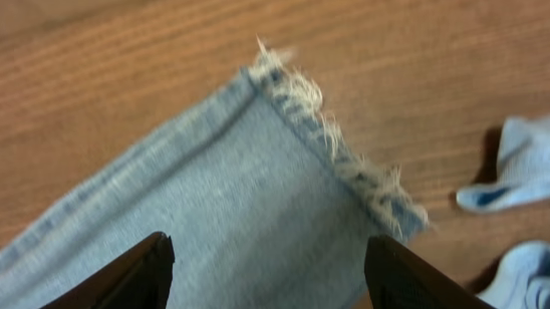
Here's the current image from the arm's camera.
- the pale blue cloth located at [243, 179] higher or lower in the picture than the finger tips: higher
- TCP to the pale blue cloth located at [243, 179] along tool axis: 8.2 centimeters
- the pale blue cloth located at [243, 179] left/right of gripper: left
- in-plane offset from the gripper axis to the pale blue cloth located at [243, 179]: left: 1.4 centimeters, down: 2.9 centimeters
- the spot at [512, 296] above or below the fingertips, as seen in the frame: below
